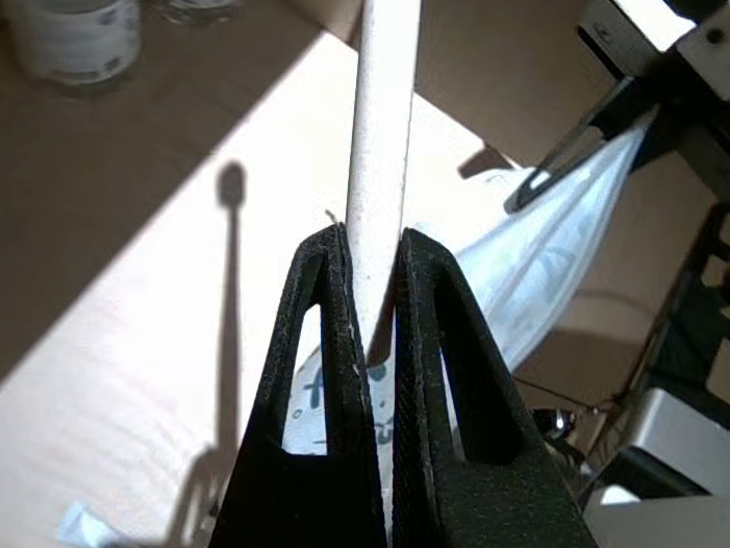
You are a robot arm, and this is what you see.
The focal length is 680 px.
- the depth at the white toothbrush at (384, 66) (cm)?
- About 11.6 centimeters.
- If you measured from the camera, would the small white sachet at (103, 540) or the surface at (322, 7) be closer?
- The small white sachet at (103, 540).
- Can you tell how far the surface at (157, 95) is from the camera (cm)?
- About 40.7 centimeters.
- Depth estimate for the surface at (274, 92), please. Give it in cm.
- About 43.0 centimeters.
